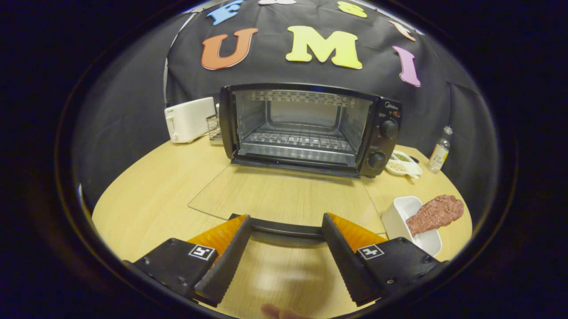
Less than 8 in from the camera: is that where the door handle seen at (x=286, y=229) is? yes
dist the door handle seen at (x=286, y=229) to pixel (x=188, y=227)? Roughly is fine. 6 in
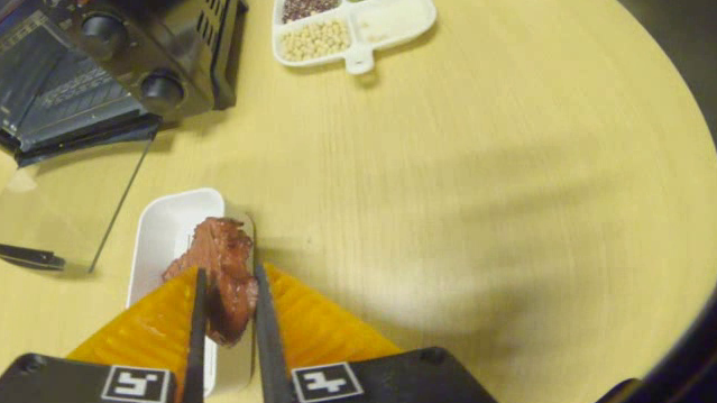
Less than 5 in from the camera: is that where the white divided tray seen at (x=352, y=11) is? no
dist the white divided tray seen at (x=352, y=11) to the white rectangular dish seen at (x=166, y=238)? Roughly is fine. 12 in
